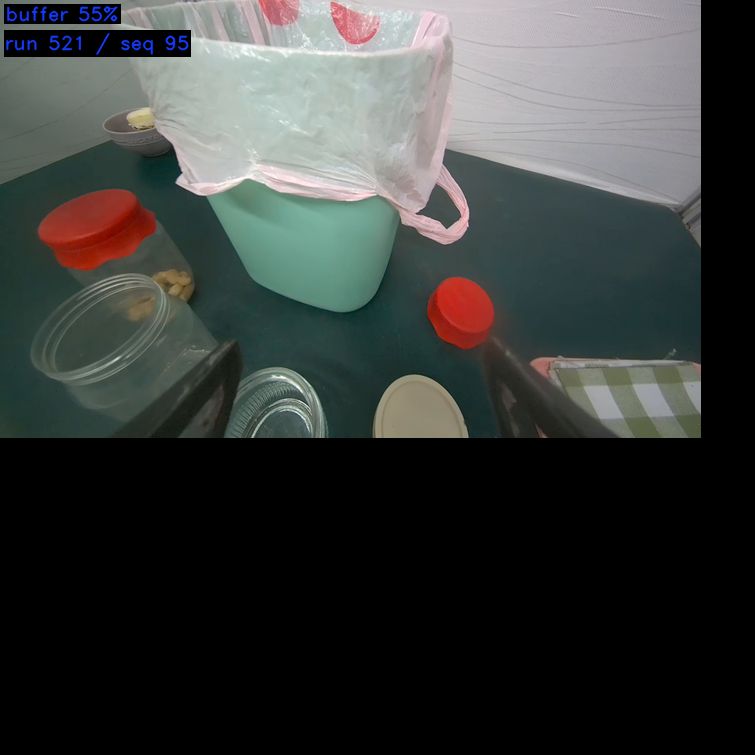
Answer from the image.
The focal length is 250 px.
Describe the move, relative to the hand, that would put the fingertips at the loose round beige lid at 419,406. Right by 55 mm / down by 162 mm / forward by 66 mm
